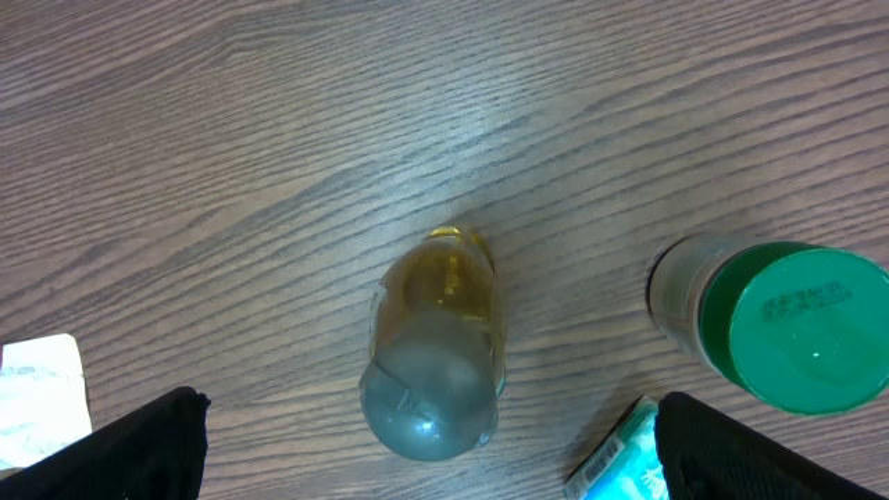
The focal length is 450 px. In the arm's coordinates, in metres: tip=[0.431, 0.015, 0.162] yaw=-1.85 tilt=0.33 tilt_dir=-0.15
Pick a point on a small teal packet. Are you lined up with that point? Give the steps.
Small teal packet: pixel (618, 474)
Where the gripper would land: (439, 413)
Offset right in the image ≈ 0.090 m
Offset up in the image ≈ -0.098 m
Image right, in the arm's axes = (cos(yaw), sin(yaw)) = (cos(-1.85), sin(-1.85)) = (-0.276, -0.961)
Image up, in the arm's axes = (-sin(yaw), cos(yaw)) = (0.961, -0.276)
Move = offset right × image right + offset up × image up = 0.090 × (-0.276, -0.961) + (-0.098) × (0.961, -0.276) = (-0.119, -0.059) m
New position = tip + move = (0.431, 0.015) + (-0.119, -0.059) = (0.312, -0.044) m
Distance to move = √((-0.119)² + (-0.059)²) = 0.133 m
Lined up (within 0.02 m)? 0.133 ≥ 0.02, so no
